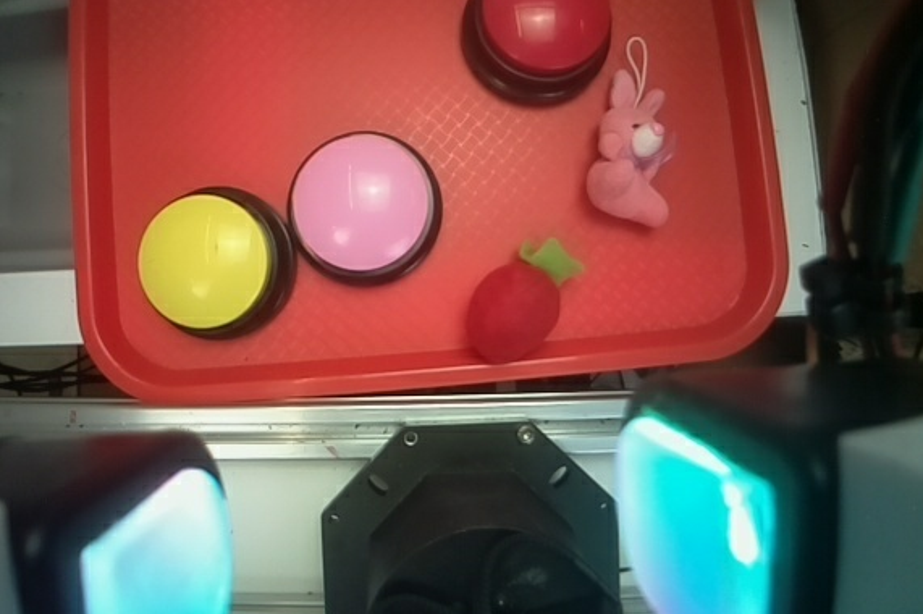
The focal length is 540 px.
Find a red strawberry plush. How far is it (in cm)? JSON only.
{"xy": [513, 309], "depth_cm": 28.5}
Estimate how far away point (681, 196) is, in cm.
32.3
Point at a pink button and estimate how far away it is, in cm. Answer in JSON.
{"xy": [364, 204], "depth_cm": 29.6}
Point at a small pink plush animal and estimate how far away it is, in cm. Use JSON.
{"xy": [629, 155], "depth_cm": 28.9}
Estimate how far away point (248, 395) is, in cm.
31.1
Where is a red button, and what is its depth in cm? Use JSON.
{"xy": [540, 21], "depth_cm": 29.1}
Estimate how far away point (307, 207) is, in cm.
29.9
